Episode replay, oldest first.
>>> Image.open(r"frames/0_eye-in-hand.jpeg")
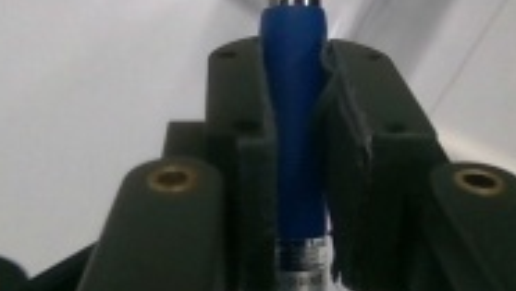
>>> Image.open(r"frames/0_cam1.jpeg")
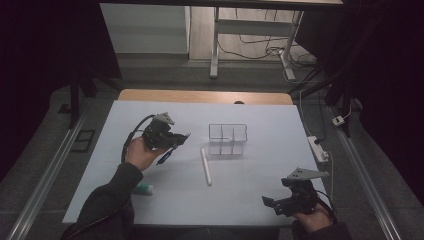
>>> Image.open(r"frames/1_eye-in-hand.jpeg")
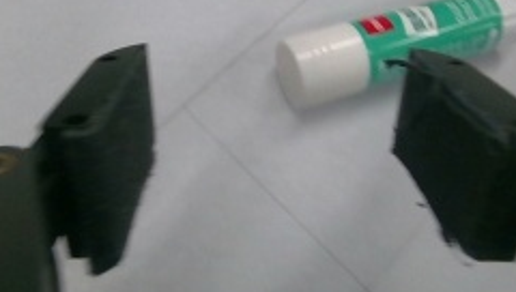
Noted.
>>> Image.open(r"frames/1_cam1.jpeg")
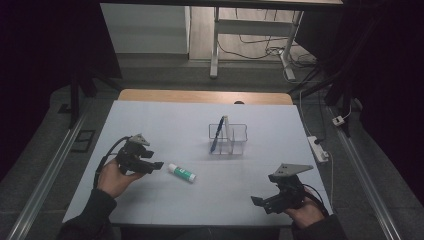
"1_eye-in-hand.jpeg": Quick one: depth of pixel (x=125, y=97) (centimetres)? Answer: 9.0
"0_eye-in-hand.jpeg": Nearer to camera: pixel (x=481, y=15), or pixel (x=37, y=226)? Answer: pixel (x=37, y=226)
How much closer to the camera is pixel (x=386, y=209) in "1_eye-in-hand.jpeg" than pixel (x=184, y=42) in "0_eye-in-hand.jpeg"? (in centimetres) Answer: 5.8
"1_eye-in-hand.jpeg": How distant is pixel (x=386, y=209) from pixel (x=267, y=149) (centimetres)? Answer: 4.8
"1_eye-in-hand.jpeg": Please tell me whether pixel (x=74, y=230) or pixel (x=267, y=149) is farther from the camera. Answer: pixel (x=267, y=149)
